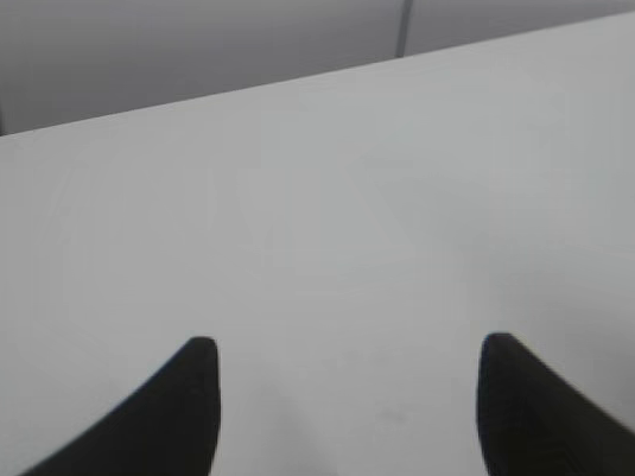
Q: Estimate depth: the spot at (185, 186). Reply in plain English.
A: I'd say 32.1 centimetres.
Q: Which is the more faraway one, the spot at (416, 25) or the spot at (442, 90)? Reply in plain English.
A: the spot at (416, 25)
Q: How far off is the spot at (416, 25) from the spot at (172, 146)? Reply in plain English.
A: They're about 30.7 centimetres apart.
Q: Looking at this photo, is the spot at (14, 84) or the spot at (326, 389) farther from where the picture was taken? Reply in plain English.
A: That would be the spot at (14, 84).
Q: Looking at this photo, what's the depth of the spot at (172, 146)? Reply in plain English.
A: I'd say 35.4 centimetres.
